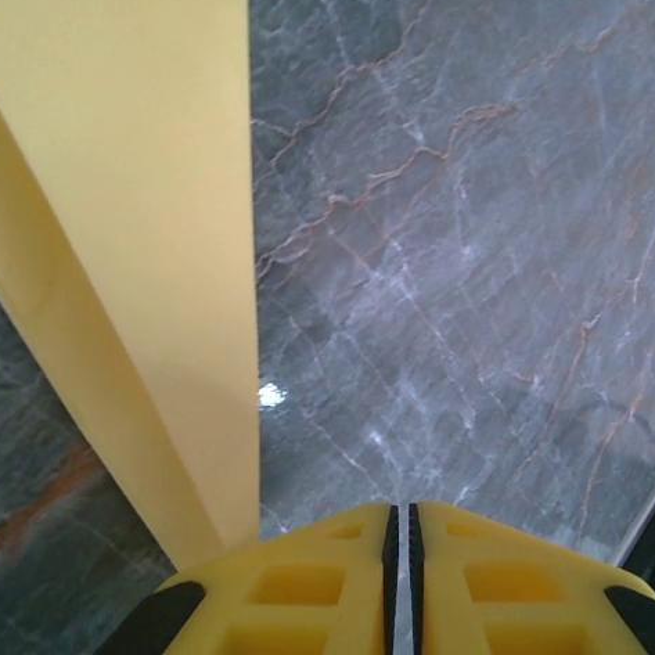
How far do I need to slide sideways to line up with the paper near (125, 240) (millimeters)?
Left 36 mm.
